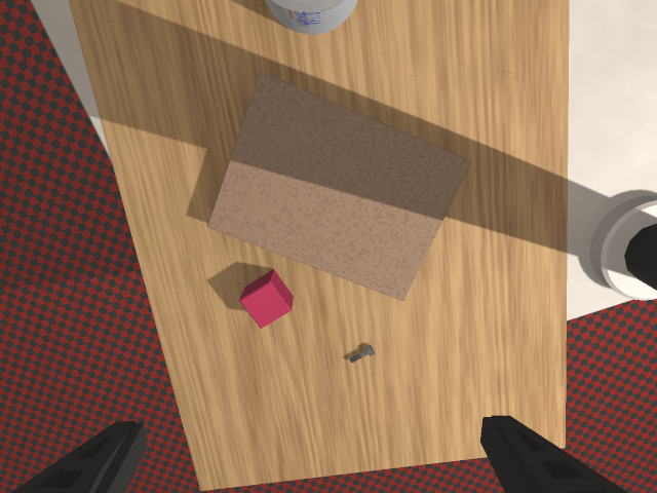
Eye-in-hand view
Operator: Is the target, the block located at 267,299, left or right of where the fingers are?
Robot: left
Operator: How far is the box located at 335,188 from the fingertips, broken down into sideways, up-down and forward-back in centimetres? Count left and up and forward as positive.
Robot: -1.7, 0.6, 29.0
Operator: Gripper needs to face pixel 616,184. What's the shift across and up/down in centimetres? Positive means left and up.
Robot: -25.8, 0.5
Operator: In the wrist view, how should the gripper be shifted to sit in line with pixel 445,40 in centimetres? Positive means left and up.
Robot: -10.3, 11.8
Operator: How far forward until the jaws are level with the block located at 267,299 in centimetres?
Robot: 28.0
Operator: Find the left/right offset of the bolt relative to the tips of the gripper. Answer in centimetres. Count left as positive.
Robot: -4.5
Operator: gripper pushed 40 centimetres where it points... still short of pixel 616,184? (Y/N)
Robot: N
Operator: I want to know the distance between the gripper fingertips and pixel 219,306. Answer in centimetres.
Robot: 34.2
